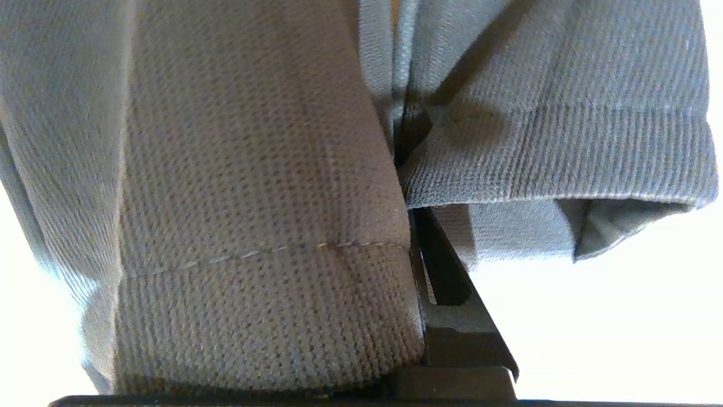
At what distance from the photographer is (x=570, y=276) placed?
176 millimetres

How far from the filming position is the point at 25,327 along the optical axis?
0.170m

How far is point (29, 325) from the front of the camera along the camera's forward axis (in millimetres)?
170

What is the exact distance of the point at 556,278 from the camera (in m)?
0.178

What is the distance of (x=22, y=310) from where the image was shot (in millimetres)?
167

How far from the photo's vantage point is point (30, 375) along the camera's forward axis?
7.02 inches
